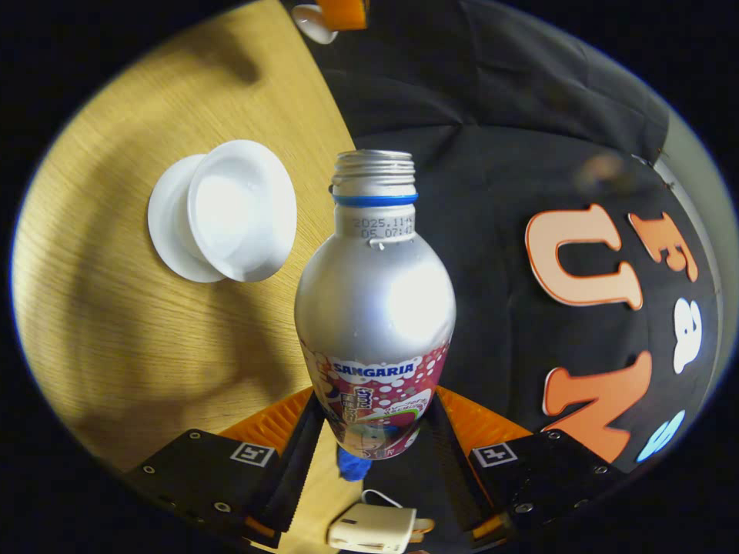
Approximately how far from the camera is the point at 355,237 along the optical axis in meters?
0.075

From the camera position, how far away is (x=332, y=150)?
1.239 feet

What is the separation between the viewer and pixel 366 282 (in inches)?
2.74

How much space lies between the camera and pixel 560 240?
0.415 m

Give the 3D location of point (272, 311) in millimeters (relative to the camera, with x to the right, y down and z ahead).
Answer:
(-98, 39, 233)

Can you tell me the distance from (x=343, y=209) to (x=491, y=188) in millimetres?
586

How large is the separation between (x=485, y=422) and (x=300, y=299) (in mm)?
100

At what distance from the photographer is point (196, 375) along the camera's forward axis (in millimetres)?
136

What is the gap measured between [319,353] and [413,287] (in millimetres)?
39

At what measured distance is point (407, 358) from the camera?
0.234ft

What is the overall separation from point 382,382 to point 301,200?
27.4 cm

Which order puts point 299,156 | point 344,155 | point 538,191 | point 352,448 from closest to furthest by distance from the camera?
point 344,155, point 352,448, point 299,156, point 538,191

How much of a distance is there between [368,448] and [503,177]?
0.644 meters

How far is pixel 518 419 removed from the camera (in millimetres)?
303

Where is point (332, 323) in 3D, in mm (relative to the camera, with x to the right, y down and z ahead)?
(-11, 15, 71)

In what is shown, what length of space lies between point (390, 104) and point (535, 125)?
41.4 cm

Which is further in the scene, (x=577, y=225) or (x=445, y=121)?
(x=445, y=121)

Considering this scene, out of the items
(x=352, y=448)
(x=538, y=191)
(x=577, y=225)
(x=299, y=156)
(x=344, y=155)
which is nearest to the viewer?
(x=344, y=155)

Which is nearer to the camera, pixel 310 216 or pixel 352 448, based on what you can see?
pixel 352 448

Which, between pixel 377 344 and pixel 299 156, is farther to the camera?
pixel 299 156

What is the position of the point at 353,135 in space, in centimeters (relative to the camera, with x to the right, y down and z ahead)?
(-4.3, -42.7, 55.5)

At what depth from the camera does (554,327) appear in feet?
1.153

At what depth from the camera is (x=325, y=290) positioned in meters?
0.073
